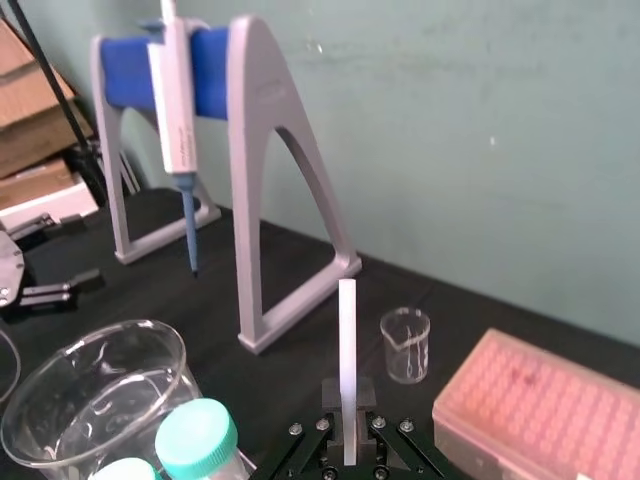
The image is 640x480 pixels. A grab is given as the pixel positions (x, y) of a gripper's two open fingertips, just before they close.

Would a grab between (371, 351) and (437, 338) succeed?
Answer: Yes

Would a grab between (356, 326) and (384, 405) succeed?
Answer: No

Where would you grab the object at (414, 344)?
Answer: [[369, 350], [443, 350]]

